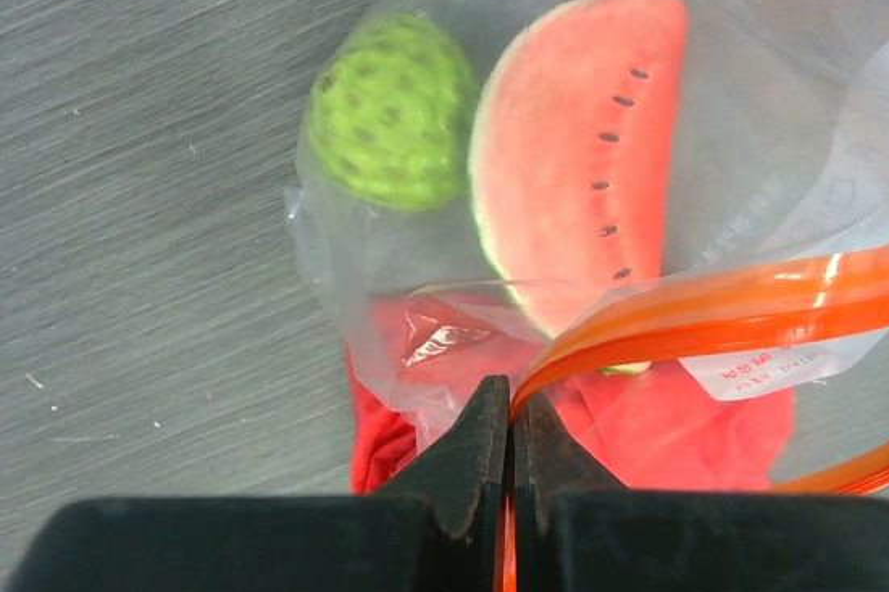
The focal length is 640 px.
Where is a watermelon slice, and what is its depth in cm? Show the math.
Location: (578, 102)
Edges: (472, 147), (666, 169)
Apparent size = sqrt((666 - 472)^2 + (169 - 147)^2) = 195 px
Physical size: about 7.3 cm
Distance from the camera = focal length * physical size / apparent size = 640 * 7.3 / 195 = 24.0 cm
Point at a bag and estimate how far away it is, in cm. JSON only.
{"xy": [694, 183], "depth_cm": 31.1}
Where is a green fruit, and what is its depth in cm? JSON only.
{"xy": [396, 99], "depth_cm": 24.0}
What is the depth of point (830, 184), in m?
0.311
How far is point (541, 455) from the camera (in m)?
0.097
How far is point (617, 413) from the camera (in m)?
0.278
